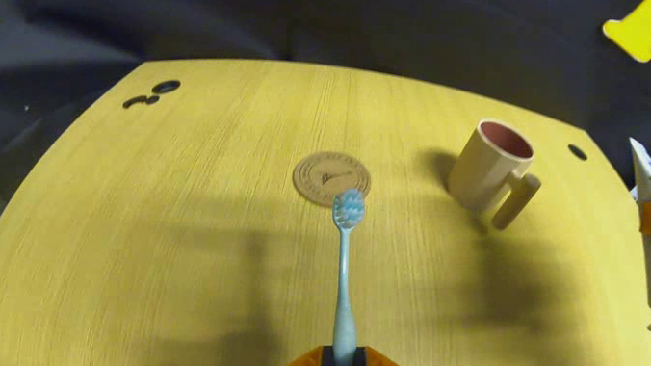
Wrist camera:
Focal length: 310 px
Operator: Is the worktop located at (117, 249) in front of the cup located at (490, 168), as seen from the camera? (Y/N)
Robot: Y
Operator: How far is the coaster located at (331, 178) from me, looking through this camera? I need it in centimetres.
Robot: approximately 36.3 cm
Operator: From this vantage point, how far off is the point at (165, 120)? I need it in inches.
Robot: approximately 16.6 in
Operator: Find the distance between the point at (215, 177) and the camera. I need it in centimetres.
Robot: approximately 34.6 cm
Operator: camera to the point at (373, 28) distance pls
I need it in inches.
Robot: approximately 19.3 in
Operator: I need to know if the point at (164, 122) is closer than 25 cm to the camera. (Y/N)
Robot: N
